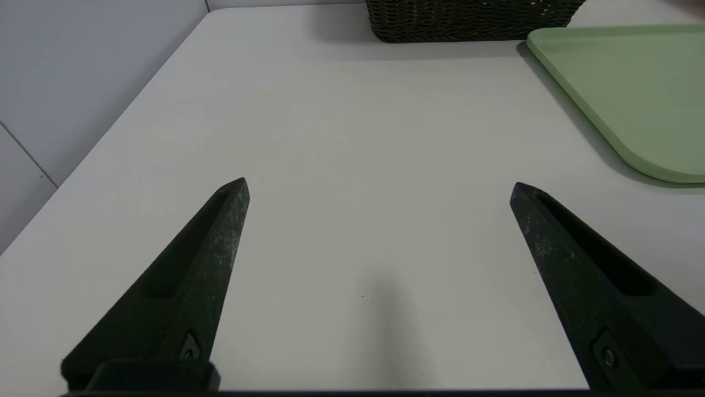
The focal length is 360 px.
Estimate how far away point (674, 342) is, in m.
0.064
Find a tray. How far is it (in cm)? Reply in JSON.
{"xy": [633, 88], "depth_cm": 33.5}
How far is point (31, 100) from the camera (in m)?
0.259
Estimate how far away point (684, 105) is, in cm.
31.1
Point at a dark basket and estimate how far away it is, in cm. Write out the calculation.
Location: (468, 21)
Edge pixels: (369, 21), (569, 21)
Size in pixels = 569 - 369 = 200 px
Real size ≈ 23.5 cm
Depth = focal length · real size / size in pixels = 360 · 23.5 / 200 = 42.3 cm
